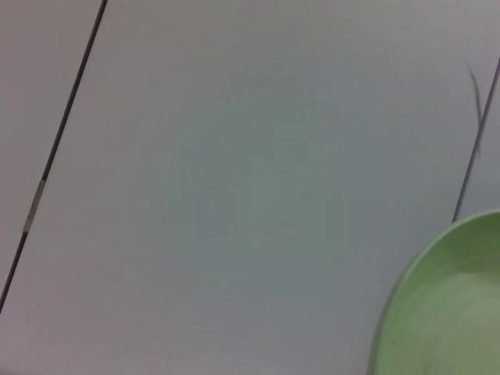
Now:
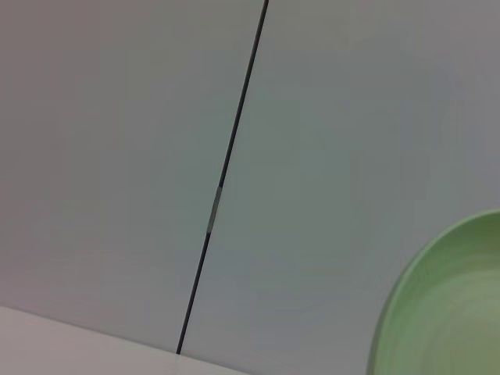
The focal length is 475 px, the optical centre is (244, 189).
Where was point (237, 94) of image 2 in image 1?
[71, 78]
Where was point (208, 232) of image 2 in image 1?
[26, 231]
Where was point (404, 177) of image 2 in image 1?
[241, 183]
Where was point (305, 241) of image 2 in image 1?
[138, 244]
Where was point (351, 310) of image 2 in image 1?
[181, 315]
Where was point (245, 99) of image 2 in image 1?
[80, 84]
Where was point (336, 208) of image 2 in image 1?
[173, 211]
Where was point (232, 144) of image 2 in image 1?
[61, 133]
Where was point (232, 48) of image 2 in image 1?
[68, 25]
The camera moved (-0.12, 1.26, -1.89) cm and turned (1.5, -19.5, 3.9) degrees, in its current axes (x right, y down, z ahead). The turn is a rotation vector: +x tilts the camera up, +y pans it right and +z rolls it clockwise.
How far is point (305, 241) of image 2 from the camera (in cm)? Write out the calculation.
Same point in image 1: (138, 244)
Lens distortion: small
With the camera's turn undone = (138, 244) rotated by (-1.5, 19.5, -3.9) degrees = (306, 257)
Shift in y = 257 - 241 = 16 px
Pixels from centre = 257 - 189 = 68 px
Depth = (focal length * move down - pixels from centre * move ahead) / shift = (475 * 1.26 - 68 * (-1.89)) / 16 = (598.5 - (-128.52)) / 16 = 727.02 / 16 = 45.4 cm
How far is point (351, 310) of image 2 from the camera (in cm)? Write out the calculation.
Same point in image 1: (181, 315)
Lens distortion: small
With the camera's turn undone = (181, 315) rotated by (-1.5, 19.5, -3.9) degrees = (354, 329)
Shift in y = 329 - 310 = 19 px
Pixels from centre = 329 - 189 = 140 px
Depth = (focal length * move down - pixels from centre * move ahead) / shift = (475 * 1.26 - 140 * (-1.89)) / 19 = (598.5 - (-264.6)) / 19 = 863.1 / 19 = 45.4 cm
